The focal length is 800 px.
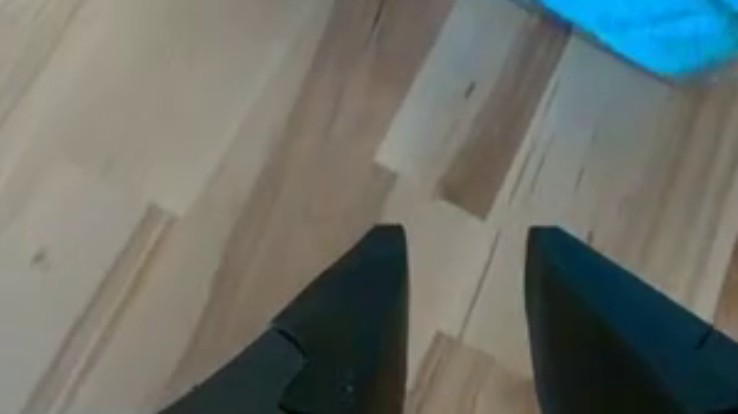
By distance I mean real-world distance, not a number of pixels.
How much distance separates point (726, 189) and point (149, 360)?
20.9 centimetres

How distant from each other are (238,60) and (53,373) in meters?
0.112

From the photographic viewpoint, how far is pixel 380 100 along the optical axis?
0.276 meters

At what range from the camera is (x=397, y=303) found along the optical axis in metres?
0.085

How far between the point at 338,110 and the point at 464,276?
2.75 inches

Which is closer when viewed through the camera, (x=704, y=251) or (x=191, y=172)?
(x=191, y=172)

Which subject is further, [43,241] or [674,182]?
[674,182]

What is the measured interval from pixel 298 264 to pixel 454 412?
68 millimetres

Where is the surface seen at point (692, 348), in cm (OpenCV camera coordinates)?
(2.8, 1.2, 7.0)

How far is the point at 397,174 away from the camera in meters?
0.272

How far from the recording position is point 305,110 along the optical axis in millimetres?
270

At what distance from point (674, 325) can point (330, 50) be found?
21.6 cm

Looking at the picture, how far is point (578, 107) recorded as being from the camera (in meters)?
0.288

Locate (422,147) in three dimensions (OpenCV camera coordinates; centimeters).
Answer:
(1.8, -2.1, 27.5)

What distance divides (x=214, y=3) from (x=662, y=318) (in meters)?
0.227

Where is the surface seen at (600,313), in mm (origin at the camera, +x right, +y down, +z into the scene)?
(22, 10, 77)

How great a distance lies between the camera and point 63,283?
247 mm

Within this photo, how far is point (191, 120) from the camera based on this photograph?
263 mm

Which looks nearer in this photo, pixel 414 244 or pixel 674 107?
pixel 414 244

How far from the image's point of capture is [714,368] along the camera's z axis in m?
0.067

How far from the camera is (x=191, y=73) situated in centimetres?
26.6
